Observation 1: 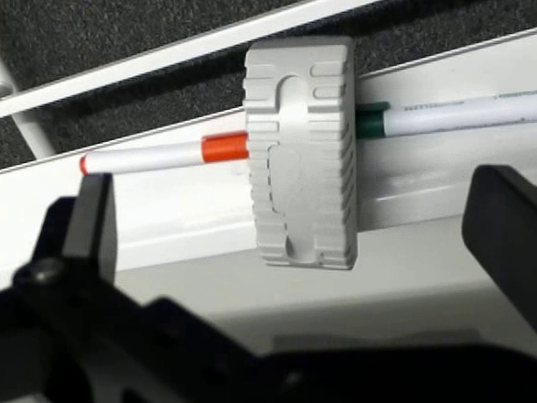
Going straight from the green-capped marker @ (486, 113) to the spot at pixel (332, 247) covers 5 inches.
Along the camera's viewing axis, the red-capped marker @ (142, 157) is 17 inches out.
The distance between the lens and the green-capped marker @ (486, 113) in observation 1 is 14 inches.
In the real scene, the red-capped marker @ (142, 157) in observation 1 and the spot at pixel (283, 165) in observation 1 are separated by 5 inches, point to point.
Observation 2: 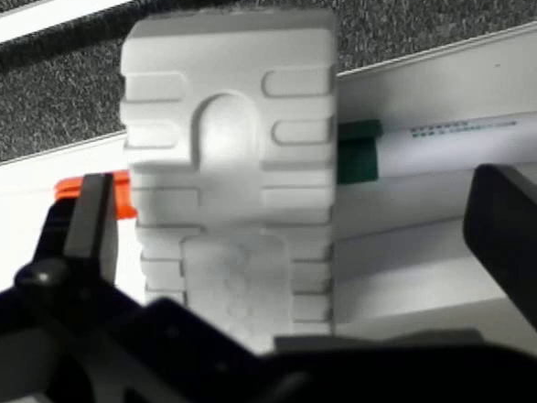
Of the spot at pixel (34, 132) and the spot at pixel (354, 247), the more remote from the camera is the spot at pixel (34, 132).
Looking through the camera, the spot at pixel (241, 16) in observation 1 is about 42 inches away.
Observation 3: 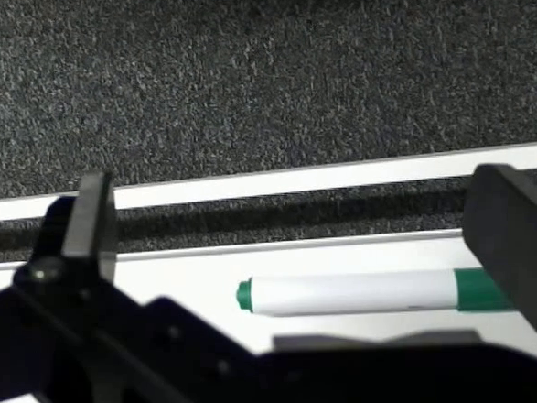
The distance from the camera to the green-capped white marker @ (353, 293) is 11 inches.
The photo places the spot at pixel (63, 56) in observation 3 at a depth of 38 inches.
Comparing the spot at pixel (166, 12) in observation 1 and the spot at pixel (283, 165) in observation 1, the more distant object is the spot at pixel (166, 12) in observation 1.
